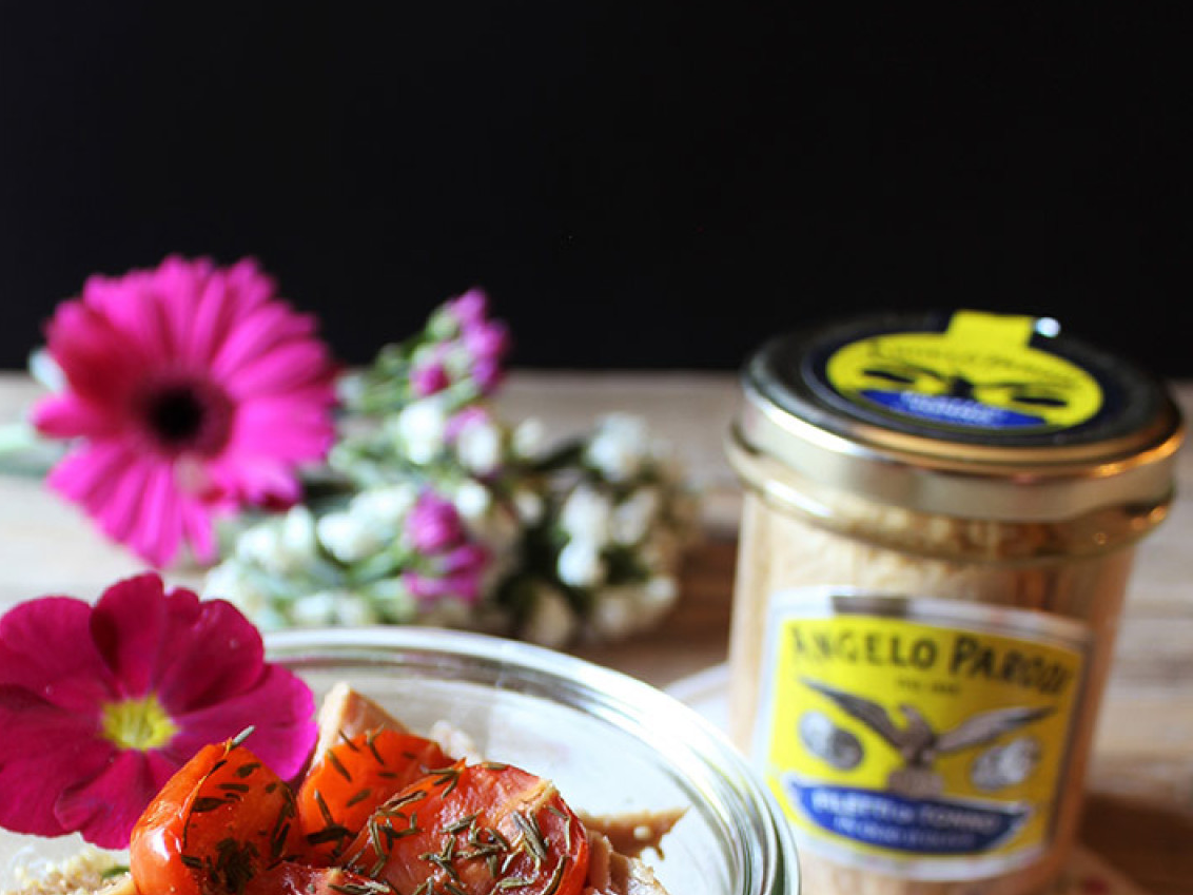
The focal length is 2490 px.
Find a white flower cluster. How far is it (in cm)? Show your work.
Pixel: (466, 510)
Edge pixels: (238, 528), (693, 510)
Apparent size = √((693 − 238)² + (528 − 510)²) = 455 px
True size ≈ 8.9 cm
Distance from the camera = focal length × true size / apparent size = 2490 × 8.9 / 455 = 48.7 cm
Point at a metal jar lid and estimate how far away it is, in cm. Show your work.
Pixel: (961, 417)
Edge pixels: (744, 396), (1181, 439)
Apparent size = √((1181 − 744)² + (439 − 396)²) = 439 px
True size ≈ 6.9 cm
Distance from the camera = focal length × true size / apparent size = 2490 × 6.9 / 439 = 39.1 cm
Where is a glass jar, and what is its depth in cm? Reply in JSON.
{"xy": [935, 600], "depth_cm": 38.4}
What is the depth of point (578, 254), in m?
0.63
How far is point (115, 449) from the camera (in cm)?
48.5
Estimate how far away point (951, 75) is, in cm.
59.2
